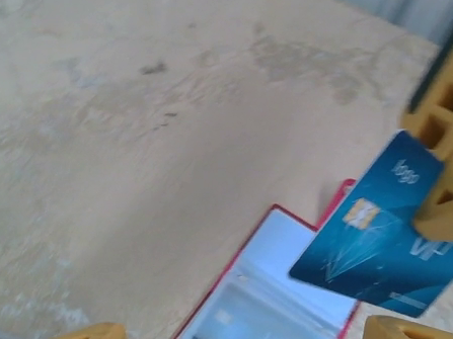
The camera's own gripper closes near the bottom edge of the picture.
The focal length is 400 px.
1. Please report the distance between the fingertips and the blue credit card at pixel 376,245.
5.7 centimetres.
